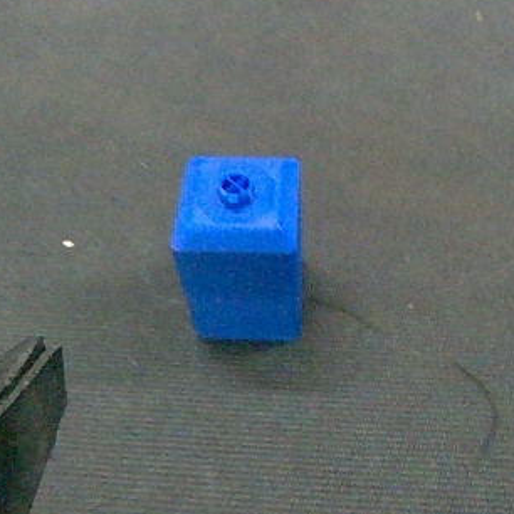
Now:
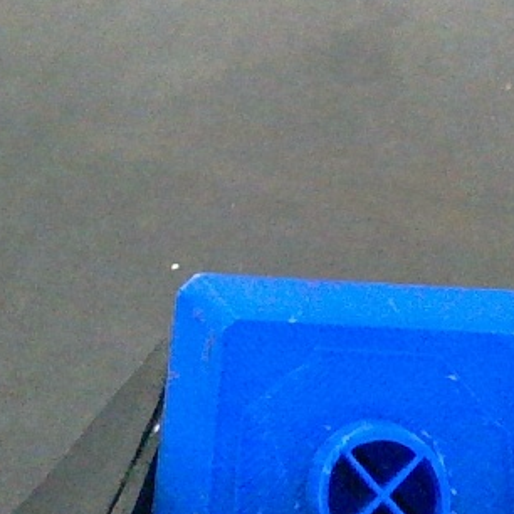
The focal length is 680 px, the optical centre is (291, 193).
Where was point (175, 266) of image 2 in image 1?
[69, 243]
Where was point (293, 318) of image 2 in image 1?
moved
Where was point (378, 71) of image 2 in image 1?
out of view
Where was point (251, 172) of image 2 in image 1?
[168, 121]
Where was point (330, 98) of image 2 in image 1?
[267, 27]
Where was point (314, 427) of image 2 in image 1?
moved
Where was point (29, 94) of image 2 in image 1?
out of view
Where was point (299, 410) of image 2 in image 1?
moved
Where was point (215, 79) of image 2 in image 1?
[132, 2]
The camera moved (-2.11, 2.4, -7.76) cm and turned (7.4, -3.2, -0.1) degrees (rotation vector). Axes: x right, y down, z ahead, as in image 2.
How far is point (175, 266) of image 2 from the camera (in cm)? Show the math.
In image 1: (69, 243)
Lens distortion: small
Without the rotation = (69, 243) rotated by (-7.4, 3.2, 0.1) degrees = (107, 331)
Shift in x = 107 - 175 = -68 px
Pixels from centre = 107 - 291 = -184 px
Depth = (focal length × move right - pixels from centre × move ahead) / shift = (680 × (-2.11) - (-184) × (-7.76)) / (-68) = (-1434.8 - 1427.84) / (-68) = -2862.64 / (-68) = 42.1 cm
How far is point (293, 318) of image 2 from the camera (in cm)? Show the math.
In image 1: it moved, so can't triangulate
Estimated depth ≈ 7.3 cm
